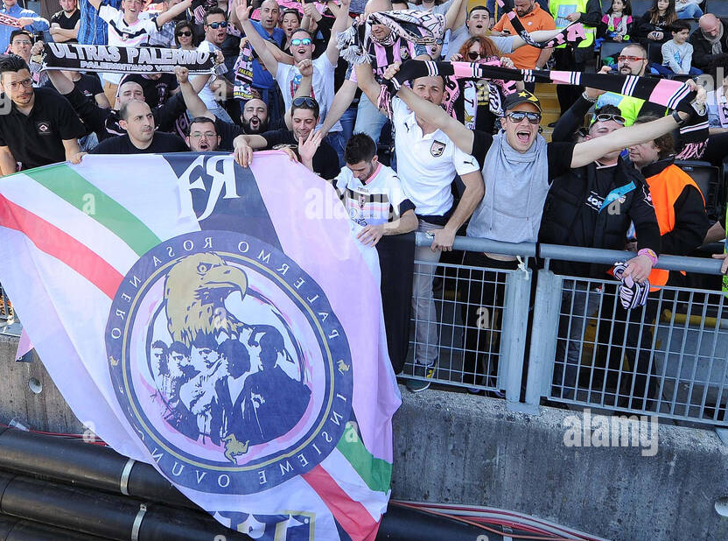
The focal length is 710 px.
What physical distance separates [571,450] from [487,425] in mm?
448

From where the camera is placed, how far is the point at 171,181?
3783 millimetres

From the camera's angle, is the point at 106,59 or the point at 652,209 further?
the point at 106,59

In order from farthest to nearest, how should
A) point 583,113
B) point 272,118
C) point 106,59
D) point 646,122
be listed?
1. point 272,118
2. point 583,113
3. point 106,59
4. point 646,122

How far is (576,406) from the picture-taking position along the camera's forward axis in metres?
3.93

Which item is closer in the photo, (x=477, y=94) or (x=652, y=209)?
(x=652, y=209)

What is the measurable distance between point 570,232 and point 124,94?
320cm

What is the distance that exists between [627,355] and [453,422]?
40.0 inches

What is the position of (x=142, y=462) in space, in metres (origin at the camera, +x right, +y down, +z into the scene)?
(-1.34, 1.16, 4.29)

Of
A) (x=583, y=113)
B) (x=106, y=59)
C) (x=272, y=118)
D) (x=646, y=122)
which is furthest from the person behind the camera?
(x=272, y=118)

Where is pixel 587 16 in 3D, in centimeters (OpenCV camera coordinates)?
(249, -284, 781)

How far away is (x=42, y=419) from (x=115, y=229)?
170 centimetres

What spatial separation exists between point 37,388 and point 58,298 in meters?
1.01

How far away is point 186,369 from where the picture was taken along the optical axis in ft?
12.6

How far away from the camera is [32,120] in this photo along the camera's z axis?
4.59m

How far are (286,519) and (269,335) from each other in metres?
1.01

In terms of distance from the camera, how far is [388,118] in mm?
5469

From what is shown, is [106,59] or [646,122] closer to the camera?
[646,122]

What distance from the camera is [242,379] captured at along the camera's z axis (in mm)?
3811

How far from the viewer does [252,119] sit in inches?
202

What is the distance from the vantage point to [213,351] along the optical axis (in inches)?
150

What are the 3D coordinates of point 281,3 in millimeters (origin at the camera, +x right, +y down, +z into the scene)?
(-867, -2797, 7272)

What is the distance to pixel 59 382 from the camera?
398 cm
